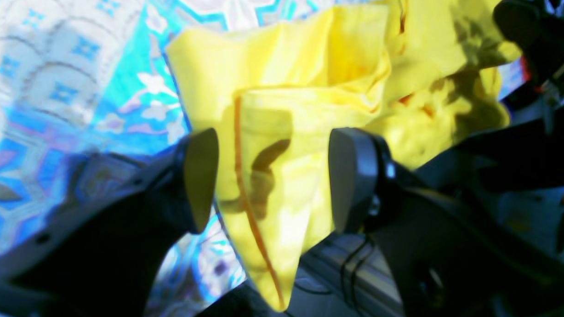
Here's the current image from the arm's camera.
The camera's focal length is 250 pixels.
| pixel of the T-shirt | (277, 130) |
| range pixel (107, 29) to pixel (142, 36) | 0.018 metres |
